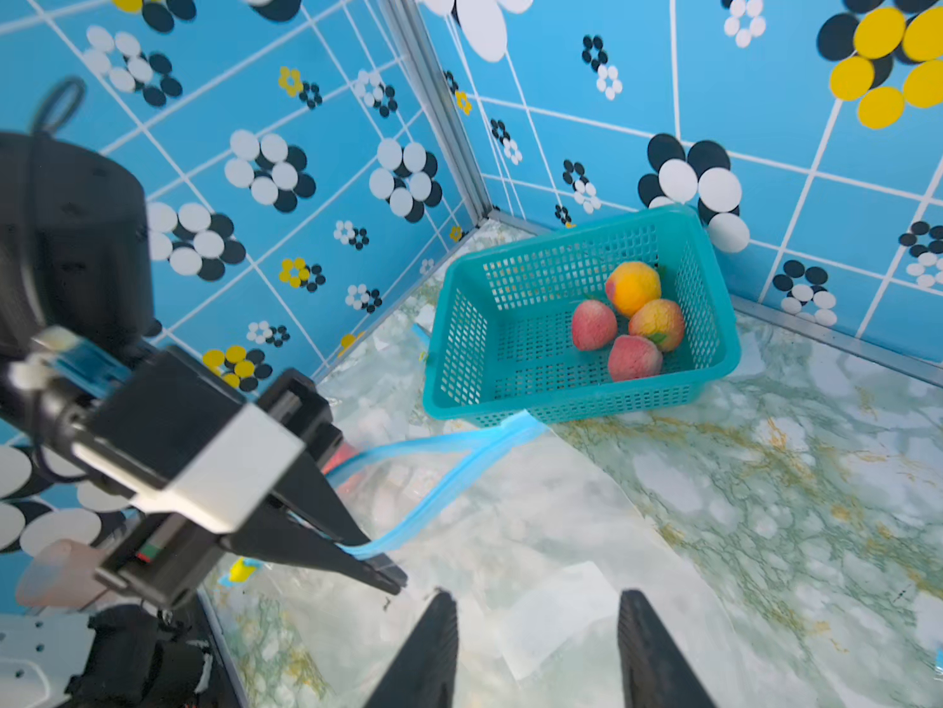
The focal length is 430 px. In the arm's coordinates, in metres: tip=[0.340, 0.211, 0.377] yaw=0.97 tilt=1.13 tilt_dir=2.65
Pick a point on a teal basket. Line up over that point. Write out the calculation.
Teal basket: pixel (579, 408)
Spot straight below the gripper: (615, 699)
Gap right in the picture ≈ -0.009 m
Gap up in the picture ≈ 0.258 m
Picture right, in the arm's axes = (cos(yaw), sin(yaw)) = (cos(0.97), sin(0.97)) = (0.565, 0.825)
Picture up, in the arm's axes = (-sin(yaw), cos(yaw)) = (-0.825, 0.565)
Move = gap right · picture right + gap up · picture up = -0.009 · (0.565, 0.825) + 0.258 · (-0.825, 0.565) = (-0.218, 0.138) m
New position = tip + move = (0.340, 0.211) + (-0.218, 0.138) = (0.122, 0.349) m
Distance to move = √((-0.218)² + 0.138²) = 0.258 m
Lined up before moving (within 0.02 m)? 0.258 ≥ 0.02, so no
